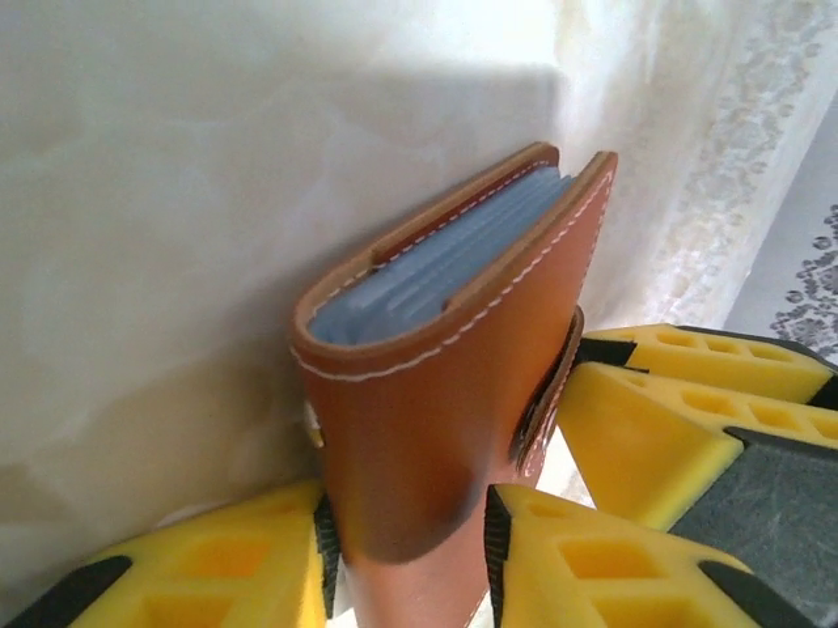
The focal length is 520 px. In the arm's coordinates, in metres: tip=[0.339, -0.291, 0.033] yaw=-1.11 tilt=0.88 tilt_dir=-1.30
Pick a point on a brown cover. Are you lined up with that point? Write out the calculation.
Brown cover: at (423, 411)
Where the gripper would land if lowered vertically: (414, 506)
Gap right in the image: about -0.006 m
Gap up in the image: about 0.034 m
Image right, in the arm's axes = (cos(yaw), sin(yaw)) = (cos(-1.11), sin(-1.11)) = (0.445, -0.896)
Image up, in the arm's axes = (-sin(yaw), cos(yaw)) = (0.896, 0.445)
Move = gap right * image right + gap up * image up = -0.006 * (0.445, -0.896) + 0.034 * (0.896, 0.445) = (0.028, 0.021) m
Target = tip + move = (0.339, -0.291) + (0.028, 0.021) = (0.367, -0.270) m
Distance to move = sqrt(0.028^2 + 0.021^2) = 0.035 m
Lined up (within 0.02 m)? 0.035 >= 0.02, so no
